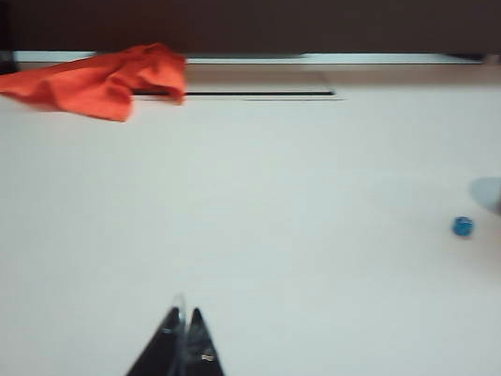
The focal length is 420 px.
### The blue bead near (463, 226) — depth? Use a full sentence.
Looking through the camera, the blue bead near (463, 226) is about 348 millimeters away.

